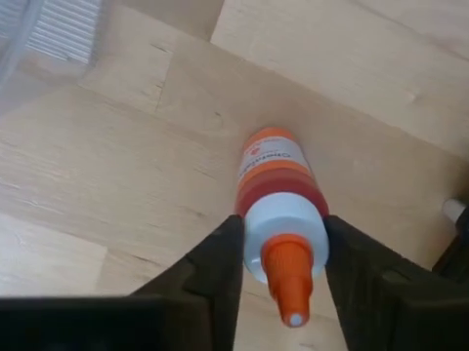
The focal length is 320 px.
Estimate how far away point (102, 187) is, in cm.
18.7
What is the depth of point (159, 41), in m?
0.16
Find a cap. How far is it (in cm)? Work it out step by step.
Position in the image: (286, 252)
Opposite edges: (287, 234), (287, 325)
Apparent span = 325 - 234 = 91 px
Real span: about 2.4 cm
Depth = focal length * real span / apparent span = 320 * 2.4 / 91 = 8.4 cm
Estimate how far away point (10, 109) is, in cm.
17.0
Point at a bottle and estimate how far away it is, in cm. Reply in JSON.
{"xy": [282, 209], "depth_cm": 9.5}
